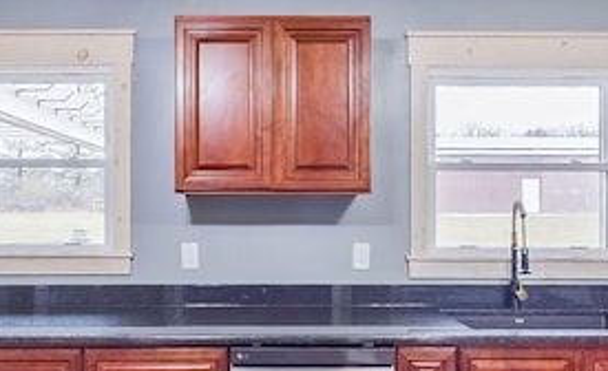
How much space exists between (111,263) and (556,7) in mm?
2337

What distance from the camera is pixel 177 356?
2.67 m

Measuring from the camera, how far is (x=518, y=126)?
3496 mm

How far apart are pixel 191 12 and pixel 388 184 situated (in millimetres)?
1193

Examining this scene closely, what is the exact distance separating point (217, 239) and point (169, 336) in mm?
769

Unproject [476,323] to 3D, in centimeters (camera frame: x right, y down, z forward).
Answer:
(75, 61, 330)

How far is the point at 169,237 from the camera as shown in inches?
132

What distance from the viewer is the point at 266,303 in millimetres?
3340

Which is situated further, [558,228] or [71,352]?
[558,228]

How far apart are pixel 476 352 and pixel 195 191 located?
125 centimetres

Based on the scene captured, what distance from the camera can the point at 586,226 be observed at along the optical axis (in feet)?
11.5

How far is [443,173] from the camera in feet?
11.3

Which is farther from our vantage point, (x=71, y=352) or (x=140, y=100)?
(x=140, y=100)

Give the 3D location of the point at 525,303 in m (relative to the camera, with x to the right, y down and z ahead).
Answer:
(0.99, 0.53, 3.38)

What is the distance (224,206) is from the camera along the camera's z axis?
11.0 feet

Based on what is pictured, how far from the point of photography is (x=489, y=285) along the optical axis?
3395mm

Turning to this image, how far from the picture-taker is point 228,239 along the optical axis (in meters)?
3.36

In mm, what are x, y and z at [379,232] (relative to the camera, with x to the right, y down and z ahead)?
(337, 218, 3400)

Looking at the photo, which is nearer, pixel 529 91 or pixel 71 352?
pixel 71 352

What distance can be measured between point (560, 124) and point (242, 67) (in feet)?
5.03

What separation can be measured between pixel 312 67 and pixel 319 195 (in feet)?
1.78
